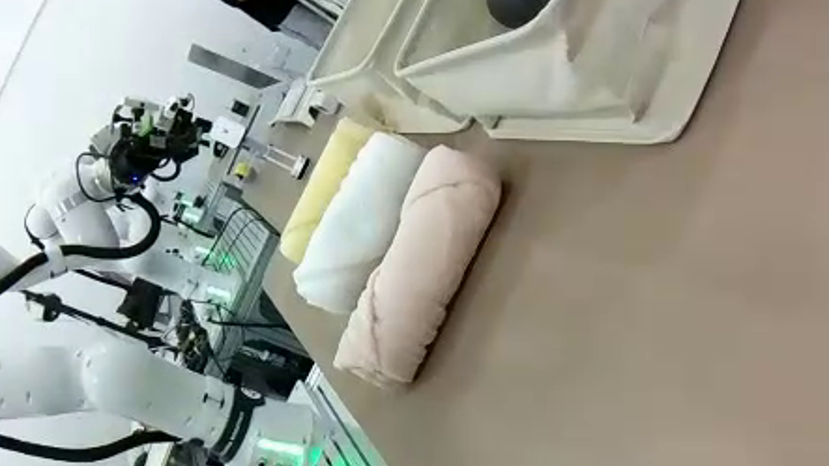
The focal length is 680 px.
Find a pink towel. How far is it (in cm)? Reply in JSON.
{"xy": [420, 289], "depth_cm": 56.5}
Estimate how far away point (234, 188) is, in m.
3.239
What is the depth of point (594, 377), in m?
0.408
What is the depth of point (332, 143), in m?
0.900
